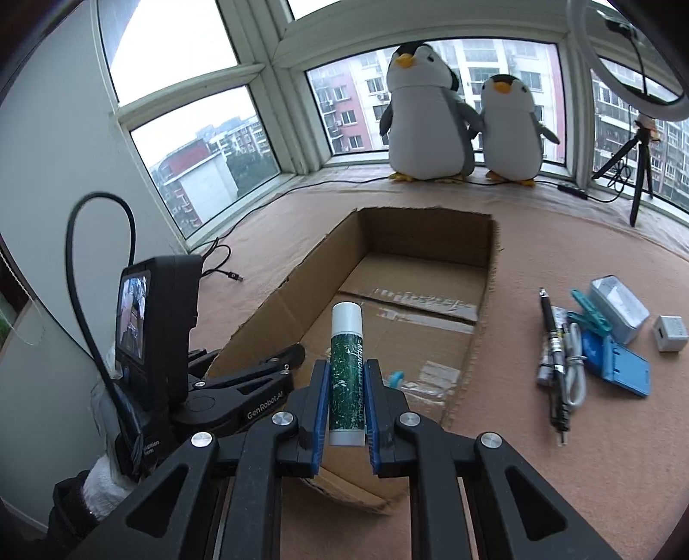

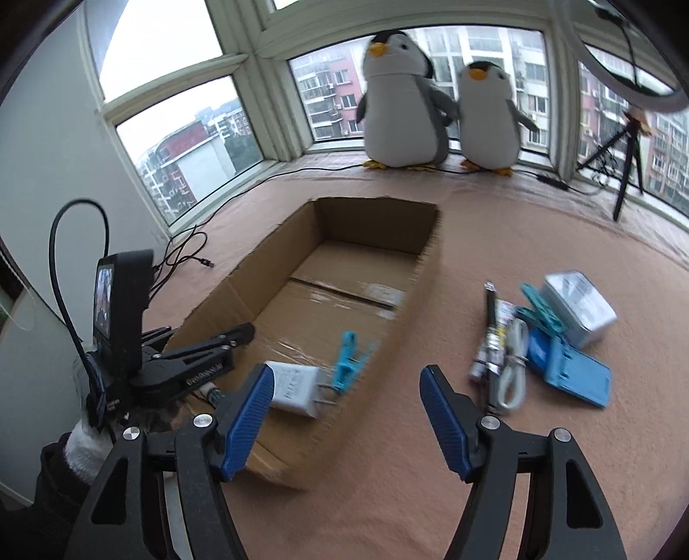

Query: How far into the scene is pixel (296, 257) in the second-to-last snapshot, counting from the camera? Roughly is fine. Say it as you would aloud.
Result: three hundred eighty-five millimetres
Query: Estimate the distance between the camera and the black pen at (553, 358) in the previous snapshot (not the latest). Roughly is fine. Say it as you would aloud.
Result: one hundred fifty-six millimetres
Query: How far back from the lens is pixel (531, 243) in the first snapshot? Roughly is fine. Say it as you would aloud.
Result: two hundred seventy-six millimetres
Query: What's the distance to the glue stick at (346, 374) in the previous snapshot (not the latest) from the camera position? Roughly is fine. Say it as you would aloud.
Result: one hundred fourteen millimetres
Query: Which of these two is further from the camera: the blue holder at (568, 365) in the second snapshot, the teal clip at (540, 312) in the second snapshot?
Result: the teal clip
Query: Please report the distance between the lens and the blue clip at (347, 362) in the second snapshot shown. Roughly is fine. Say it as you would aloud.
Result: two hundred one millimetres
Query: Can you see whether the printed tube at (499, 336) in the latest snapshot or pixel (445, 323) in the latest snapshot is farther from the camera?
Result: pixel (445, 323) in the latest snapshot
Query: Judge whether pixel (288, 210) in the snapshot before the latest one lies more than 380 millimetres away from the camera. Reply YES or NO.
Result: YES
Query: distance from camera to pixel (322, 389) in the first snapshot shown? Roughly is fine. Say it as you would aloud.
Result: one hundred millimetres
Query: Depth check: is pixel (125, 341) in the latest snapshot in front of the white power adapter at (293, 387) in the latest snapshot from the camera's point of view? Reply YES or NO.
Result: YES
